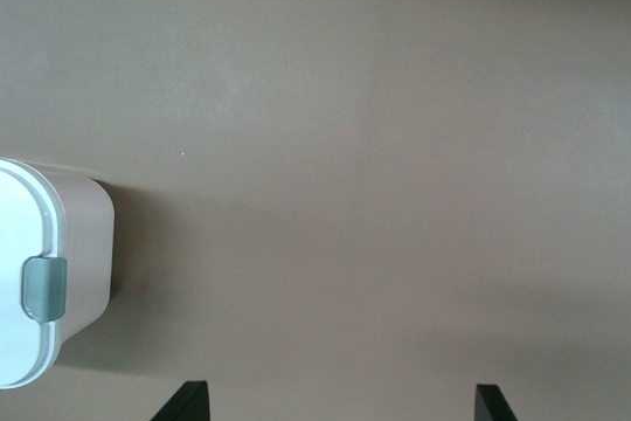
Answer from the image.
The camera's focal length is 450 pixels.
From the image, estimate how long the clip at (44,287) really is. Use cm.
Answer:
6.8 cm
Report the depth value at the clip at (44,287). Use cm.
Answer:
44.1 cm
